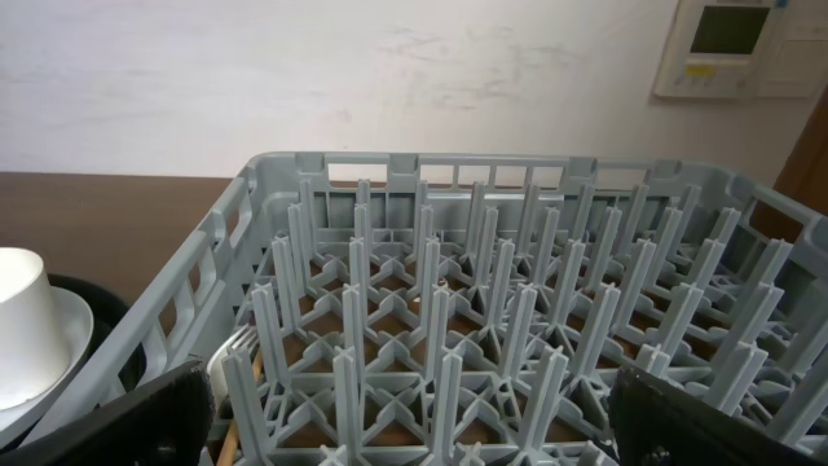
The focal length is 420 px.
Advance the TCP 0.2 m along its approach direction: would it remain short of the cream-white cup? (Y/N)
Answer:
N
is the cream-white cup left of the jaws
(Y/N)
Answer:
Y
